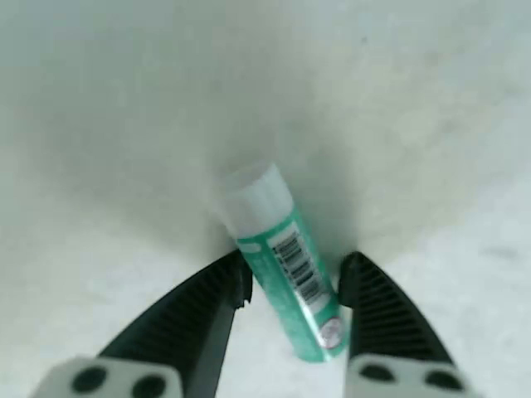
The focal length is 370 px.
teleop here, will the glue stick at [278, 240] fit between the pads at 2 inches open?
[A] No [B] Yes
[B] Yes
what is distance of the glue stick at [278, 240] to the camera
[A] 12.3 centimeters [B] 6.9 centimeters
[A] 12.3 centimeters
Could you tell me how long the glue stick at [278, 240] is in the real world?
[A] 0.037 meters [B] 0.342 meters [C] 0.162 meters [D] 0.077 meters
[D] 0.077 meters
